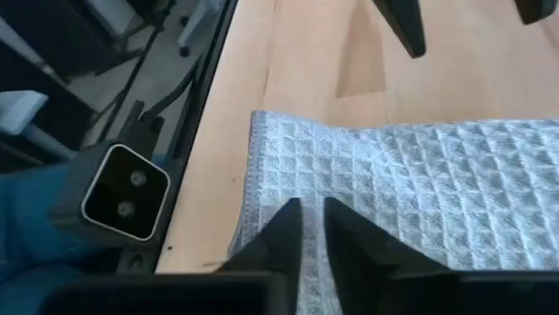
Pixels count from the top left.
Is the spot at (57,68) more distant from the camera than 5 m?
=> No
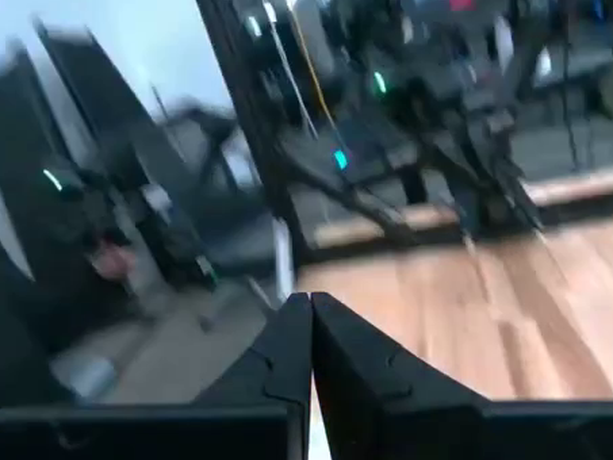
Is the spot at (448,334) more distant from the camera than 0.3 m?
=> Yes
